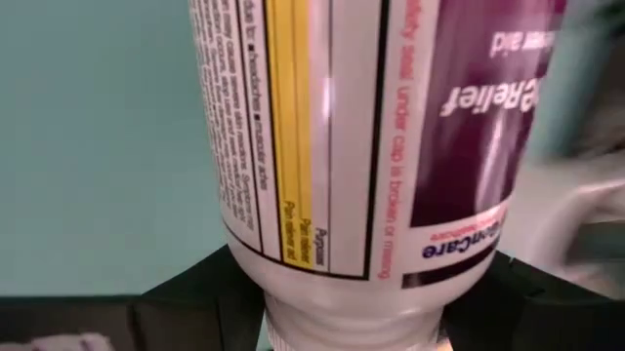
- Is the body narrows @ (342, 292) less than 110 mm out from the lens?
a) Yes
b) No
- a
- is point (115, 234) further away than 200 mm from cam
a) Yes
b) No
- b
- point (134, 195) or point (220, 15) nearer to camera
a) point (134, 195)
b) point (220, 15)
- b
- camera to point (565, 229) distance pls
a) 447 mm
b) 250 mm
c) 140 mm
- b
- What's the camera depth reading for point (122, 276)?
a) 83 mm
b) 164 mm
c) 117 mm
- b
- Can you tell if point (535, 14) is more than 70 mm away from the camera?
a) No
b) Yes
- a
